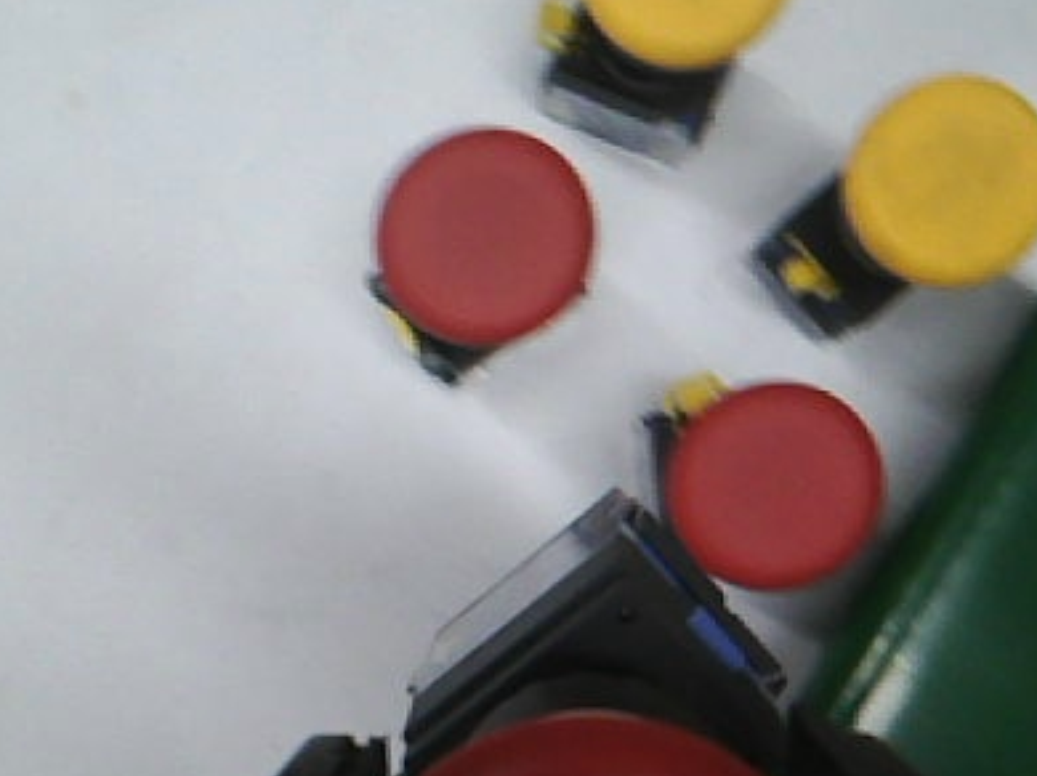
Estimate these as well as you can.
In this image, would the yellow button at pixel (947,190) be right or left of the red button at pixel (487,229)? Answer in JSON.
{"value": "right"}
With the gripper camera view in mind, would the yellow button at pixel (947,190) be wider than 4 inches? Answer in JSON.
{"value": false}
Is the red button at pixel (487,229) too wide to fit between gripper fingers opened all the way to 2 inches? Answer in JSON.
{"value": false}
